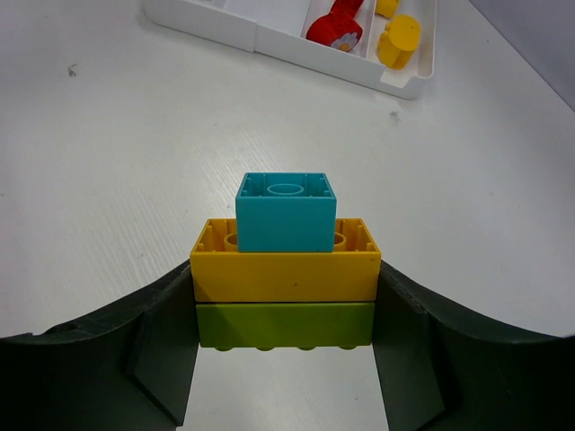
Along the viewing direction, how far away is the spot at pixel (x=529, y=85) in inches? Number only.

19.1

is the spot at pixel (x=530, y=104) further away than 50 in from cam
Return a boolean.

False

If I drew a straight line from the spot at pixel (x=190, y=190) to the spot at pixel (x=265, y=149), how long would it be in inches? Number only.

3.5

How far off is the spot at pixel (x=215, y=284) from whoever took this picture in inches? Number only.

4.8

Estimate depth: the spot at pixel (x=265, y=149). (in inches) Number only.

14.5

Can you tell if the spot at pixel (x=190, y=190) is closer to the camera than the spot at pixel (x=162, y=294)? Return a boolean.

False

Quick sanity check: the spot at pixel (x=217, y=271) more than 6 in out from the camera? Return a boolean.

False

